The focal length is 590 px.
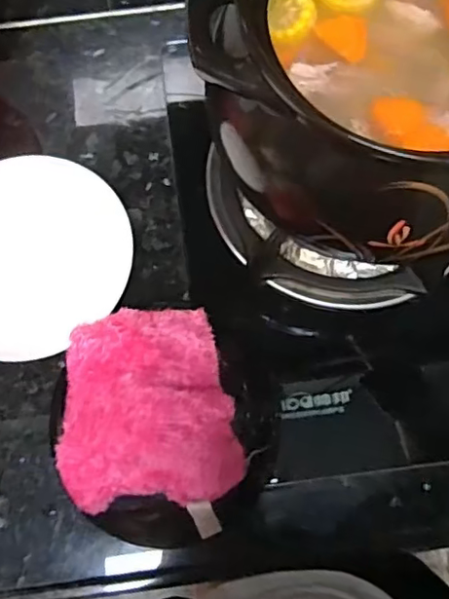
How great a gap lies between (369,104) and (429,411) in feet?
1.669

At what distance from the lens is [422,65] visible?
0.428 meters

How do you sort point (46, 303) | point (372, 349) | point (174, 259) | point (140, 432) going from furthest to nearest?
point (372, 349) > point (174, 259) > point (46, 303) > point (140, 432)

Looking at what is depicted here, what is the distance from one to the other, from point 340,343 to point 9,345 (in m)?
0.484

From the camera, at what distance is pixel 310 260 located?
1.746 feet

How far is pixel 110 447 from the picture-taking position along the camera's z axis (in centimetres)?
40.3

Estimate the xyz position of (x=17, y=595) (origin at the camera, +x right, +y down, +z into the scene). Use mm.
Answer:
(-167, 235, 485)

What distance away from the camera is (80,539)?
19.55 inches

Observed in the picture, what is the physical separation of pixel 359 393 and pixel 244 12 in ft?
1.838

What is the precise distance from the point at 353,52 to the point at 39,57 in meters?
0.371

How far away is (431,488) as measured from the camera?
0.509 m

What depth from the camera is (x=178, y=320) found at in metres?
0.461

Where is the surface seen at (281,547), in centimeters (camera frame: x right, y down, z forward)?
(4.6, 20.1, 50.0)

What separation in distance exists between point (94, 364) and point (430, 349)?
0.508m

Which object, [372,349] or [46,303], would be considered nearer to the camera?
[46,303]

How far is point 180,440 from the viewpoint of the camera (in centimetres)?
41.2

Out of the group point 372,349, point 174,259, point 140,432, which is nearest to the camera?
point 140,432

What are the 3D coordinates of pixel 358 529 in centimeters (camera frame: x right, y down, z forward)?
(11.1, 18.8, 50.7)

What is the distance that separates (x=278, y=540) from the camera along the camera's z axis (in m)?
0.499

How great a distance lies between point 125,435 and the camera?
0.405 meters

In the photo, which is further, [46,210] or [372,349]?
[372,349]

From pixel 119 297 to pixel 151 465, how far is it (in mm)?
143
